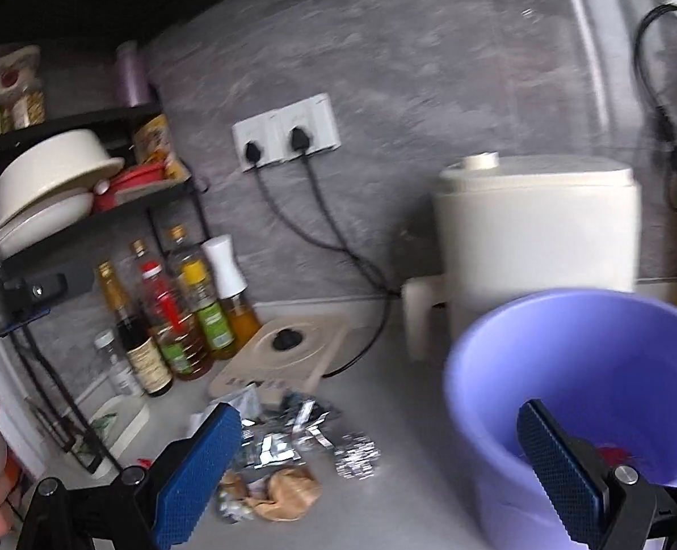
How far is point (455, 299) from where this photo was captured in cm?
32.1

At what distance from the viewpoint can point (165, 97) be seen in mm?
568

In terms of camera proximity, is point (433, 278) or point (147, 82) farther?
point (147, 82)

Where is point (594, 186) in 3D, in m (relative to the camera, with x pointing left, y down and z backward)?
(-0.196, -0.075, -0.210)

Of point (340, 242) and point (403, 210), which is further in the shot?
point (340, 242)

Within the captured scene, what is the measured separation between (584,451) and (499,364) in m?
0.177

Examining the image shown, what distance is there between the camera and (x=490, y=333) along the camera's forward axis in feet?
0.730

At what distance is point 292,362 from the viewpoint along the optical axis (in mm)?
501

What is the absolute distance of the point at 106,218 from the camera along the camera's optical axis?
420mm

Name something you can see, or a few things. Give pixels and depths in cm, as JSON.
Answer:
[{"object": "foil ball", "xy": [357, 455], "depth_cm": 29.8}, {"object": "purple bucket", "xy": [598, 414], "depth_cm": 22.9}]

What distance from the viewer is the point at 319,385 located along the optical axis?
471 mm

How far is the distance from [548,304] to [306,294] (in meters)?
0.459

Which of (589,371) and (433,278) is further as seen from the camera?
(433,278)

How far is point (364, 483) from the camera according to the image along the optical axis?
30.0 centimetres

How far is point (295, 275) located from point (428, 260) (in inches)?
9.37

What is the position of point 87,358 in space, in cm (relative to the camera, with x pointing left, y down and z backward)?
(47.9, 14.2, -51.5)

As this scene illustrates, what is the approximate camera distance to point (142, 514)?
0.052 metres

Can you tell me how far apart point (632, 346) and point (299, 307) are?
0.536 metres
